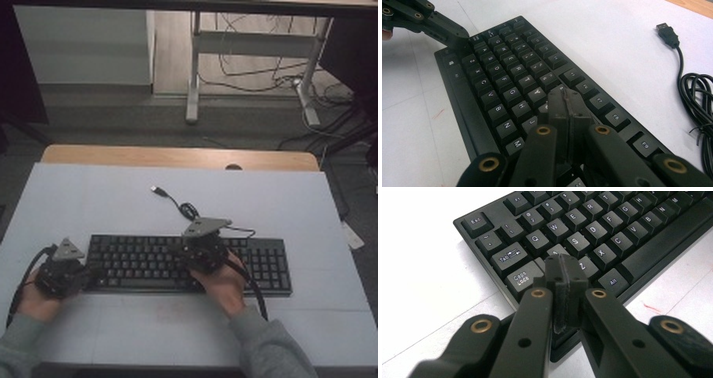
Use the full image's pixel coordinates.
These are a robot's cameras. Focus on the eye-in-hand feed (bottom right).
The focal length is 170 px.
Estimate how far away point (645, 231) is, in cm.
13.4
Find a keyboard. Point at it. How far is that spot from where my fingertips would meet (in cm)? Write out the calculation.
Where the fingertips would meet: pixel (554, 277), depth: about 10.8 cm
Keyboard: pixel (601, 234), depth: about 12.9 cm
Ahead = object depth - fingertip depth = 12.9 - 10.8 = 2.1 cm
Right of the fingertips: about 3.6 cm
Down from the fingertips: about -3.4 cm
Total distance = sqrt(ahead^2 + right^2 + down^2) = sqrt(2.1^2 + 3.6^2 + (-3.4)^2) = 5.4 cm
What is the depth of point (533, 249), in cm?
12.2
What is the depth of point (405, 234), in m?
0.143
